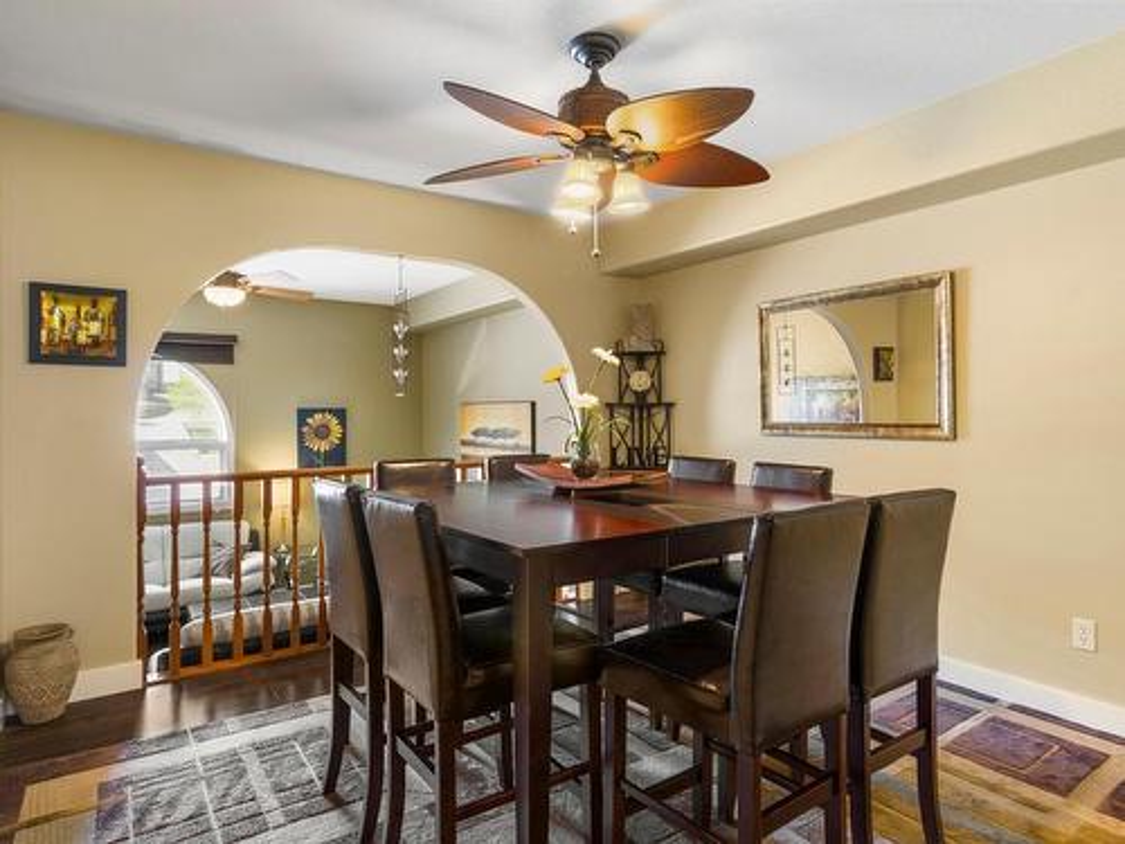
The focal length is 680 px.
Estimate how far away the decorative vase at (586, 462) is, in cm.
257.8
